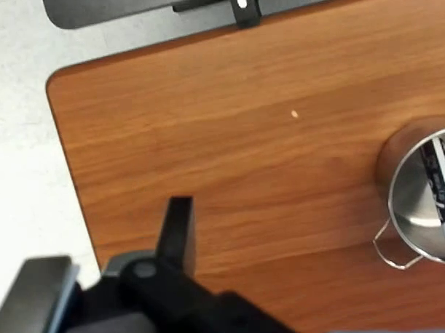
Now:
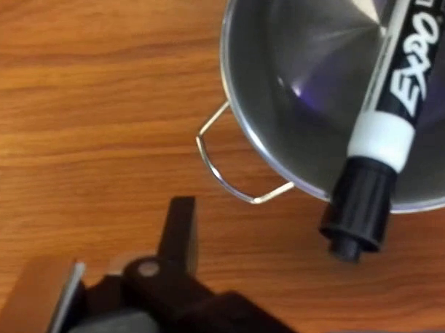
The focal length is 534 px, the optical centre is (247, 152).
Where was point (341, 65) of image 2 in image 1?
[415, 194]
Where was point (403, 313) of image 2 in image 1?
out of view
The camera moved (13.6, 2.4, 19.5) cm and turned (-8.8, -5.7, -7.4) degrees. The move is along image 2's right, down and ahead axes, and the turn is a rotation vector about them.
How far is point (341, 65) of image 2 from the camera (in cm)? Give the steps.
Match in image 1: (415, 194)
Lens distortion: small
With the camera's turn undone = (415, 194) rotated by (8.8, 5.7, 7.4) degrees = (473, 138)
Parallax in x = 473 - 341 = 132 px
Pixels from centre = 473 - 247 = 226 px
Depth = (focal length × move right - pixels from centre × move ahead) / parallax = (534 × 13.6 - 226 × 19.5) / 132 = (7262.4 - 4407) / 132 = 2855.4 / 132 = 21.6 cm
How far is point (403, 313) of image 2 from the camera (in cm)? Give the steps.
Match in image 1: out of view, so can't triangulate
Depth ≈ 24.9 cm
